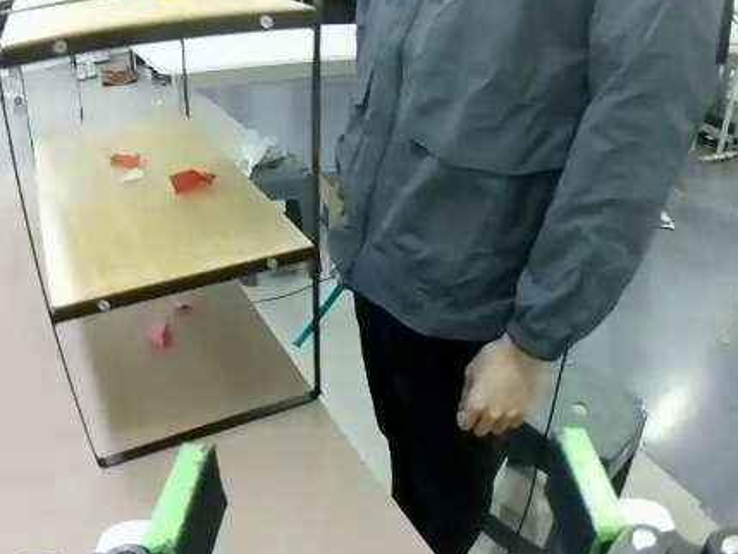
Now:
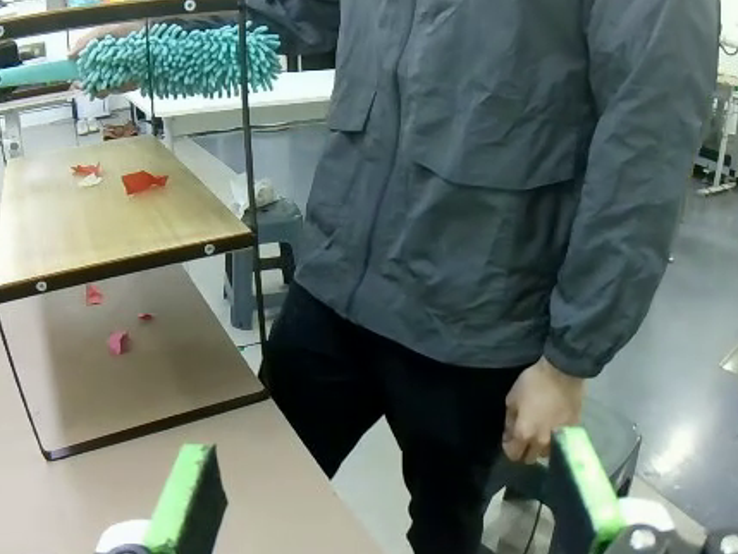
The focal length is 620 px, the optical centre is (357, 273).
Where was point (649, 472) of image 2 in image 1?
[647, 442]
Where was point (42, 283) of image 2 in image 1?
[103, 302]
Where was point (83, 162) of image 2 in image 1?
[120, 150]
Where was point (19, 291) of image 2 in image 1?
[80, 310]
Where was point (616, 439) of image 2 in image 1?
[623, 415]
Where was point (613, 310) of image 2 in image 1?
moved
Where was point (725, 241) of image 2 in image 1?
[726, 211]
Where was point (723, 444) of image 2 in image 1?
[719, 418]
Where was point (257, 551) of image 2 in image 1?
out of view
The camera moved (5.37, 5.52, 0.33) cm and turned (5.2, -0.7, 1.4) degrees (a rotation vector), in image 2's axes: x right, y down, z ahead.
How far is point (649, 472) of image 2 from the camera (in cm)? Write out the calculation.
Same point in image 1: (647, 442)
Lens distortion: too large to triangulate
Depth by eye ~ 157.9 cm
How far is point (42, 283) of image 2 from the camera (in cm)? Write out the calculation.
Same point in image 1: (103, 302)
Lens distortion: too large to triangulate
Depth by eye ~ 40.5 cm
